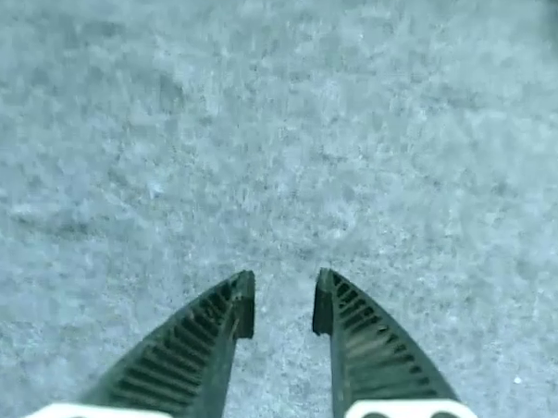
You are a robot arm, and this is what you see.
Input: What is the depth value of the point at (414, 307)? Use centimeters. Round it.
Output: Depth: 17 cm.
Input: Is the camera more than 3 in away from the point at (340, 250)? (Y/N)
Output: Y
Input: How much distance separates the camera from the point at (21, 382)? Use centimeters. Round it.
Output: Maybe 16 cm.
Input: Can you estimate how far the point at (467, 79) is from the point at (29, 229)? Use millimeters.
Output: The distance is about 200 mm.
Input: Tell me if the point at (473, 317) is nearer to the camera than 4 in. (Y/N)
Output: N
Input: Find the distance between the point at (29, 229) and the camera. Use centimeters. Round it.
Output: Around 17 cm.
